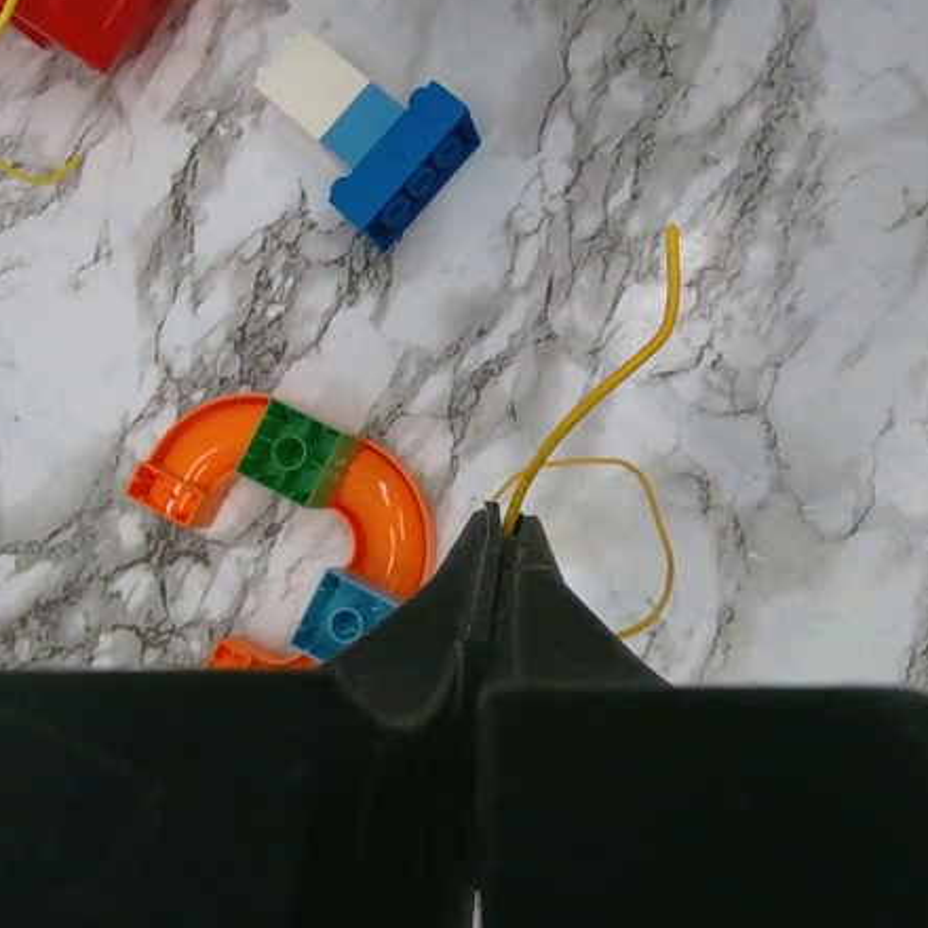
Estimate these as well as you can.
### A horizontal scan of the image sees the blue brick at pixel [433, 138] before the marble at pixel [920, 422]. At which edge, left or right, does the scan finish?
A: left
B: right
B: right

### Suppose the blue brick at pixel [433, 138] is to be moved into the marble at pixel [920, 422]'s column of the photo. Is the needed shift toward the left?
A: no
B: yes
A: no

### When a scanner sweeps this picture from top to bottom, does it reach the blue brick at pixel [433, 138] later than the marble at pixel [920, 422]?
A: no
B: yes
A: no

